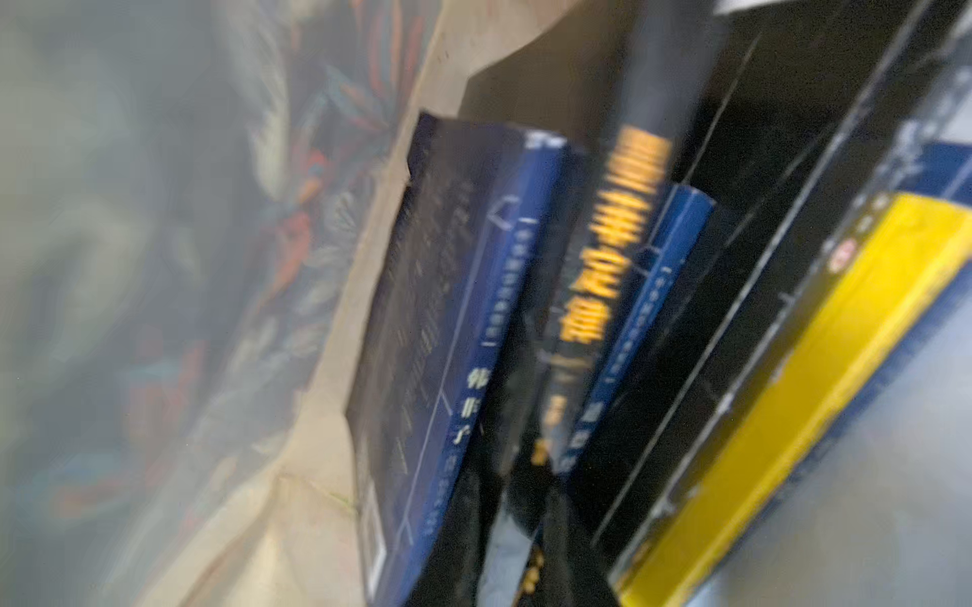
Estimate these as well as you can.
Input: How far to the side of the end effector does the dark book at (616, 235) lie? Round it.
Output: Best guess: 2 centimetres to the right.
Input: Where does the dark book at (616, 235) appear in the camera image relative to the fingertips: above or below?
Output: The dark book at (616, 235) appears above the fingertips in the camera image.
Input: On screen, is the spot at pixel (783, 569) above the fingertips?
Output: No.
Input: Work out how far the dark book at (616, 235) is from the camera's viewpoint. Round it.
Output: Estimated at 6 centimetres.
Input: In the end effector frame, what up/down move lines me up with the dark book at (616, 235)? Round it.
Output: 7 centimetres up in the wrist view.
